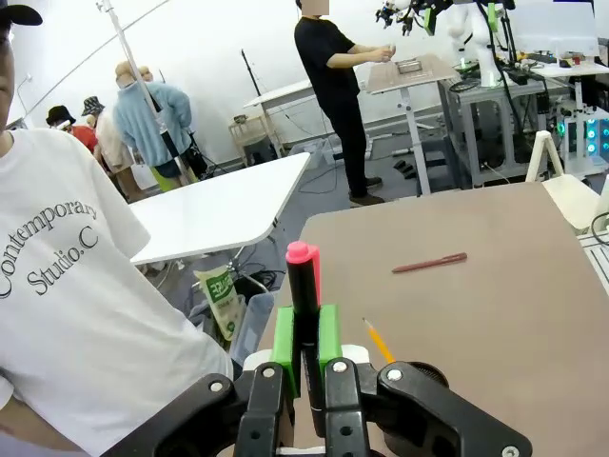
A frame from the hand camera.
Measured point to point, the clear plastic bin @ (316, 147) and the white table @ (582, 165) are 283.3 cm apart.
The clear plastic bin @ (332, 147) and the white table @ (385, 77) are 156.7 cm apart.
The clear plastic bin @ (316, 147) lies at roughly 393.8 cm from the camera.
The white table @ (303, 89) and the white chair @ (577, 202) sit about 280.9 cm from each other.
